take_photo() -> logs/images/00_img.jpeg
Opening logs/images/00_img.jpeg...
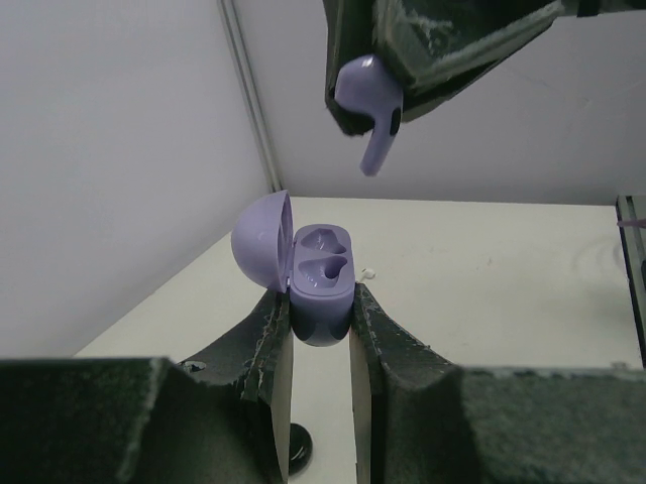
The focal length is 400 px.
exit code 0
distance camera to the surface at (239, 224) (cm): 12.2
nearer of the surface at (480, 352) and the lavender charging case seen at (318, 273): lavender charging case seen at (318, 273)
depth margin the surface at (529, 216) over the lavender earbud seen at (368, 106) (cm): 57.7
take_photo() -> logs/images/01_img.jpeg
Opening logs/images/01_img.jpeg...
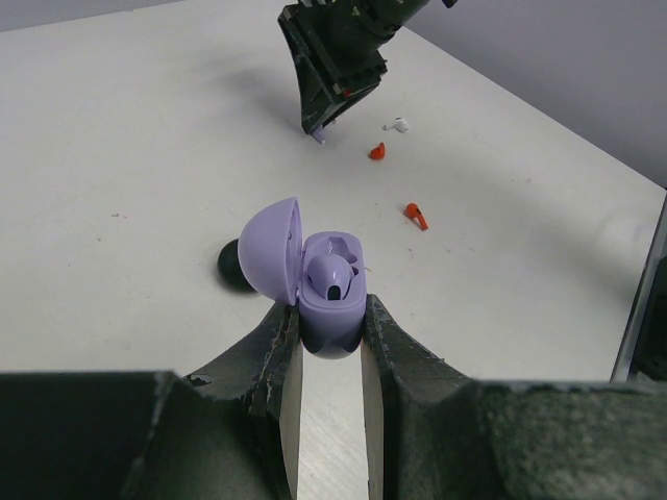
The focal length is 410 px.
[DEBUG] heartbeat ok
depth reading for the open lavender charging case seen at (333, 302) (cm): 11.7
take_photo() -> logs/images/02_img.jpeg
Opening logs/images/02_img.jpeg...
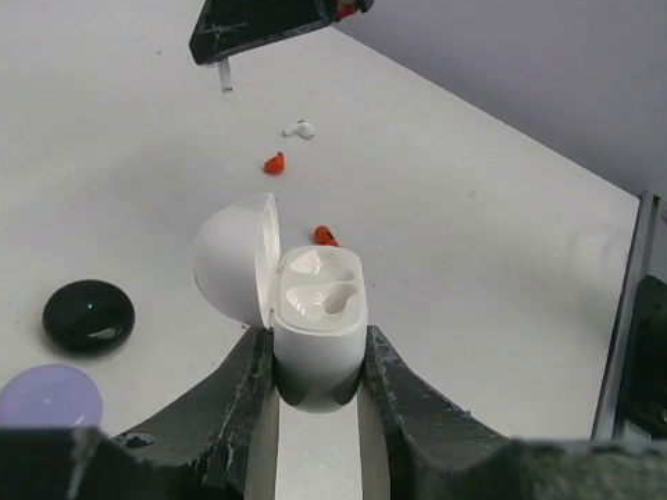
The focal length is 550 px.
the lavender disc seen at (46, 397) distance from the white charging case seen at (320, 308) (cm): 20.4
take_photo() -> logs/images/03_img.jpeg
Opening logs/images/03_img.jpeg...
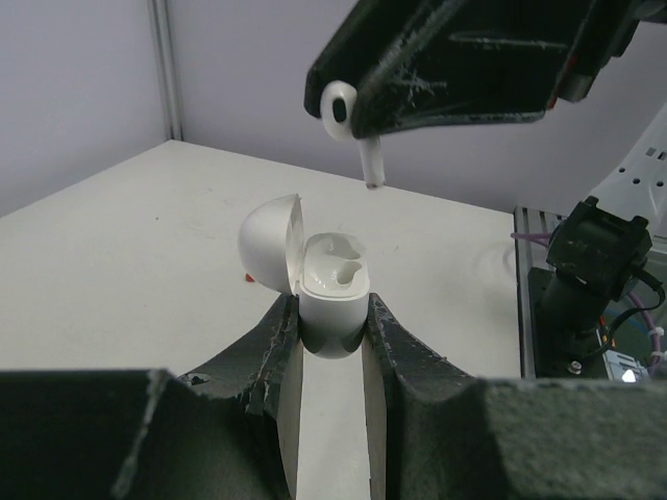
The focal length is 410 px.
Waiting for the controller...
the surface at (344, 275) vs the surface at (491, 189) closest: surface at (344, 275)
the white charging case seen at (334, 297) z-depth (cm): 11.2
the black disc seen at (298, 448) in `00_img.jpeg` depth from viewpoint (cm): 37.0
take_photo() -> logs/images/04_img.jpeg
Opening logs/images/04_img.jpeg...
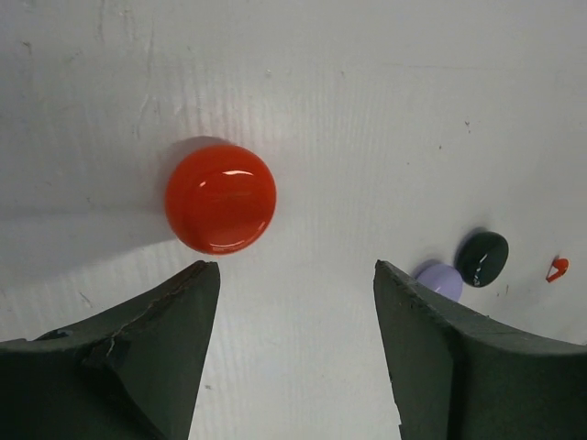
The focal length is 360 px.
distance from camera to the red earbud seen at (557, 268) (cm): 41.4
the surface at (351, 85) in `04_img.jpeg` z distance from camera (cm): 18.4
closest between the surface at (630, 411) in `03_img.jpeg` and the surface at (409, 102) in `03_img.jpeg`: surface at (630, 411) in `03_img.jpeg`
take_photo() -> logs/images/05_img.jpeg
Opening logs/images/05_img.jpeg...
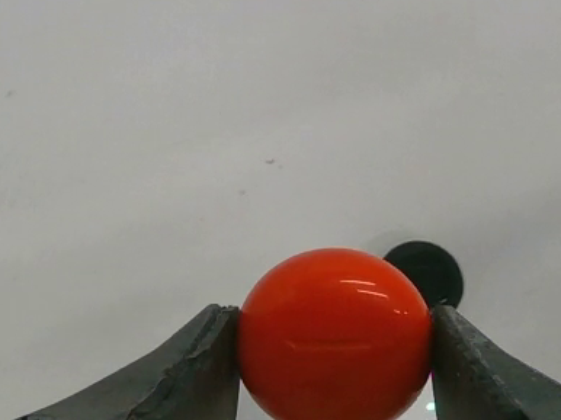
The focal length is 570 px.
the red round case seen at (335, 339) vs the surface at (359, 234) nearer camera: red round case seen at (335, 339)
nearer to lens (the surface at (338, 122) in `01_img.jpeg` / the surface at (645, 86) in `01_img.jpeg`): surface at (338, 122) in `01_img.jpeg`
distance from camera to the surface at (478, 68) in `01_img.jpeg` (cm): 71.7
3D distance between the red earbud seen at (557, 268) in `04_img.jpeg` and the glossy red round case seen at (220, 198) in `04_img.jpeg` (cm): 43.5
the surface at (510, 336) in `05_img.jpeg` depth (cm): 30.6
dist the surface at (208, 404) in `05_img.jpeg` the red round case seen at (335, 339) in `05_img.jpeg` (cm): 3.2
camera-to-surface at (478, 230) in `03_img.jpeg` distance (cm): 65.2
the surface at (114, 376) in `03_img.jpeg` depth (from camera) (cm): 3.5
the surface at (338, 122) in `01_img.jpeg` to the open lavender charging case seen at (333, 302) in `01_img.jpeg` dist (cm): 42.0
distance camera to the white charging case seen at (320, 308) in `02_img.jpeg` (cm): 11.8
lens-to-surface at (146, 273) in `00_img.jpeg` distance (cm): 72.3
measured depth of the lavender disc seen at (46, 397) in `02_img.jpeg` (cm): 25.7
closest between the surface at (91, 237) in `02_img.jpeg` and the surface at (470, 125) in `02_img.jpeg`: surface at (91, 237) in `02_img.jpeg`
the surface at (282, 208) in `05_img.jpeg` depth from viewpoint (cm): 34.7
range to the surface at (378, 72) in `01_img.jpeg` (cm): 40.4
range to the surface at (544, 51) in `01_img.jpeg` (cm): 64.8
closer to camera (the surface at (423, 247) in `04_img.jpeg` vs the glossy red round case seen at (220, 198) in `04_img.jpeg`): glossy red round case seen at (220, 198) in `04_img.jpeg`
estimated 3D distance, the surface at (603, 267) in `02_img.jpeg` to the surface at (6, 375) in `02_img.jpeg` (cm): 51.1
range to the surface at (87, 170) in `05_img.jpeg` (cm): 36.2
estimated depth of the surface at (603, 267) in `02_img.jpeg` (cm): 53.8
